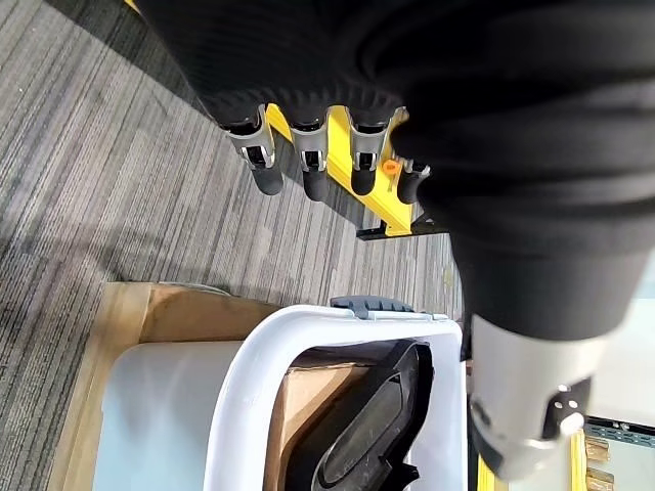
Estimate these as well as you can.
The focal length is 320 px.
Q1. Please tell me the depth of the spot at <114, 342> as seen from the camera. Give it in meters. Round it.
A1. 0.41 m.

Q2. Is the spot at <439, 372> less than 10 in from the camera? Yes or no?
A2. No.

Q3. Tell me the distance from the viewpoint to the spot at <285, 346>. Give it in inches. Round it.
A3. 7 in.

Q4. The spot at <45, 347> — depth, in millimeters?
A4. Looks like 434 mm.

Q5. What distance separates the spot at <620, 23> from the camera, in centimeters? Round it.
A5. Approximately 4 cm.

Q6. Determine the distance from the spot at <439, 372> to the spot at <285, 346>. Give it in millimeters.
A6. My estimate is 328 mm.

